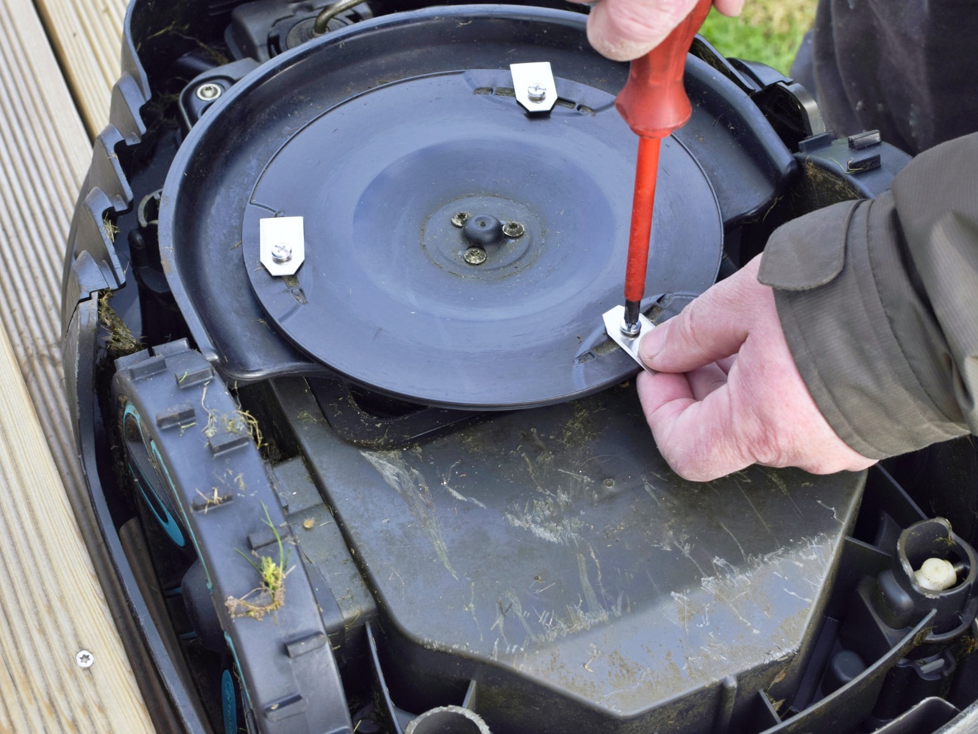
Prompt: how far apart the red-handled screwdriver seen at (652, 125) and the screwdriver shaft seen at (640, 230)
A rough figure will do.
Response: Best guess: 50 mm.

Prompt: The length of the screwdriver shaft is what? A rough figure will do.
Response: Looks like 81 mm.

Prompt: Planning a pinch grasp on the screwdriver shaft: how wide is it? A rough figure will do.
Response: I'd say 7 mm.

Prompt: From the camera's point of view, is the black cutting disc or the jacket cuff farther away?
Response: I'd go with the black cutting disc.

